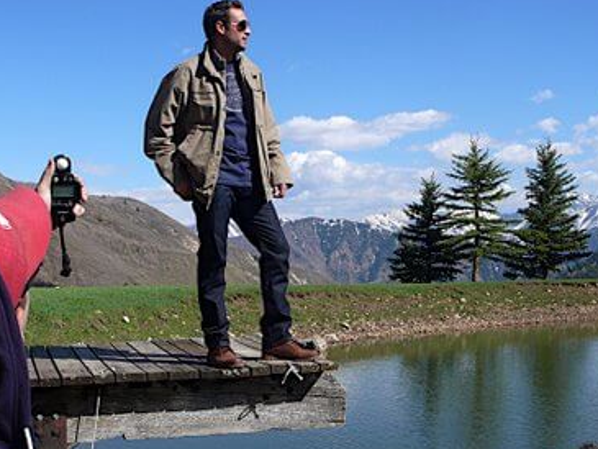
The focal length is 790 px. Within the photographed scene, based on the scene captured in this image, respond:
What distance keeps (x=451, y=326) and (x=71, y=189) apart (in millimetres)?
31518

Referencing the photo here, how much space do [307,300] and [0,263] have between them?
2920 cm

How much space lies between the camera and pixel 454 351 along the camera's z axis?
25.9m

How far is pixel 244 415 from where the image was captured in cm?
555

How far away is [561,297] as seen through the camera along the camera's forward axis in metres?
36.7

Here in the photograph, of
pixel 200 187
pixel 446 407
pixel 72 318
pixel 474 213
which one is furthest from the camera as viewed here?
pixel 474 213

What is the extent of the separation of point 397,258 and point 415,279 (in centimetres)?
179

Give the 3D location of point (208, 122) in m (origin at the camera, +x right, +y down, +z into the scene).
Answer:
(-0.63, -0.71, 5.48)

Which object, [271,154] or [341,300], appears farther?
[341,300]

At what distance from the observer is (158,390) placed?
214 inches

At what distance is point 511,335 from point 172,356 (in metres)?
26.4

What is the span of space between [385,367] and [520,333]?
10.9 meters

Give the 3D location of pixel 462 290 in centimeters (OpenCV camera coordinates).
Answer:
(720, 294, 3535)

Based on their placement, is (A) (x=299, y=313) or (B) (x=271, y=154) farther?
(A) (x=299, y=313)

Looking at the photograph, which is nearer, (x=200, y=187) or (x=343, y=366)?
(x=200, y=187)

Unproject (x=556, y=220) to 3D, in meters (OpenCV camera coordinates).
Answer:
(15.57, -0.23, 49.16)

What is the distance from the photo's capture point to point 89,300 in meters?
23.7

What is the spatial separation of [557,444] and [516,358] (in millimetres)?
10523

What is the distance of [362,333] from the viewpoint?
29781 millimetres

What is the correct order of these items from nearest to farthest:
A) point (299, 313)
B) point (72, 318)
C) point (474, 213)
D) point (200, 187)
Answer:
1. point (200, 187)
2. point (72, 318)
3. point (299, 313)
4. point (474, 213)

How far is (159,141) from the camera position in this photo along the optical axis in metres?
5.45

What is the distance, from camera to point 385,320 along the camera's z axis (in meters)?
31.1

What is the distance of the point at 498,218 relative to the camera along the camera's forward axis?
47310mm
